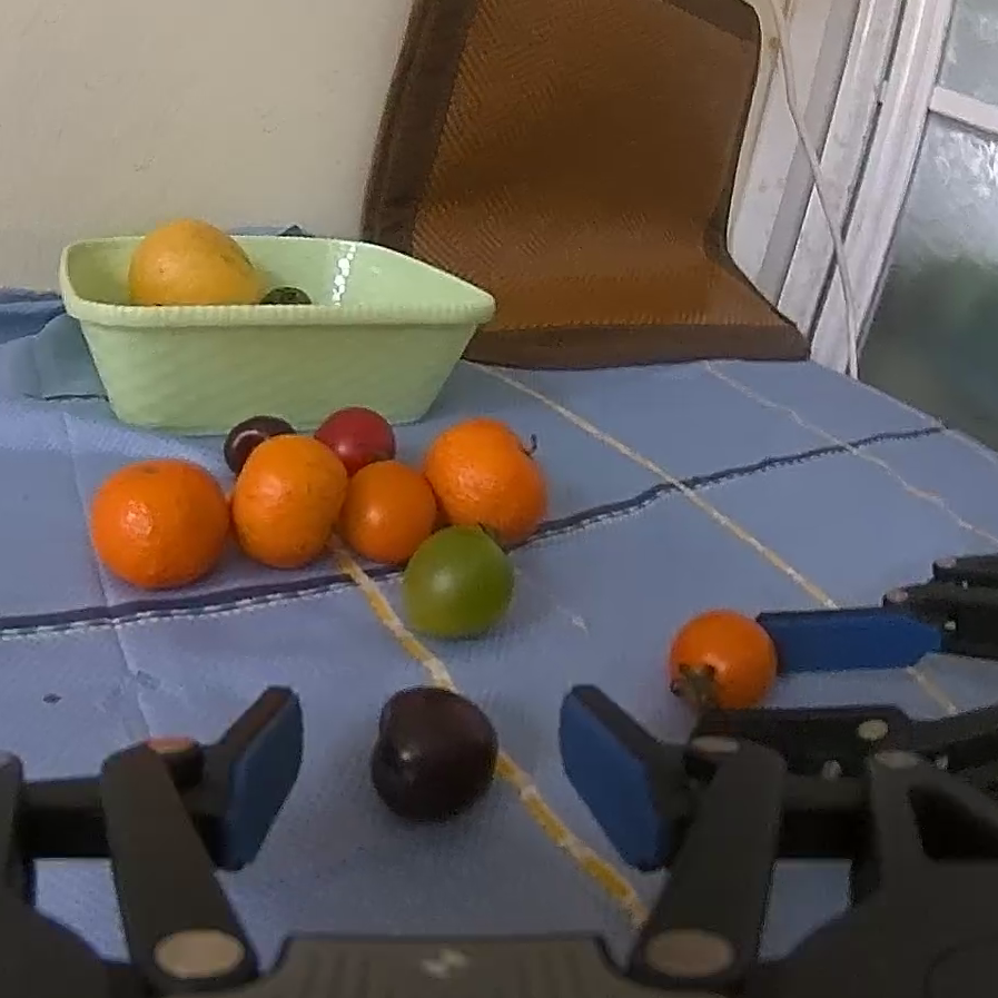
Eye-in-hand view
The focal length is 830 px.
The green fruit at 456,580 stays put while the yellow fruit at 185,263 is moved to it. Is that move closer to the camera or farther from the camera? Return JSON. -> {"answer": "closer"}
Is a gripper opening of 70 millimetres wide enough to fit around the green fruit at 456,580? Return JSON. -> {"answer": true}
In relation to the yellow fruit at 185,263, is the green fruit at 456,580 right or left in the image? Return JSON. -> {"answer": "right"}
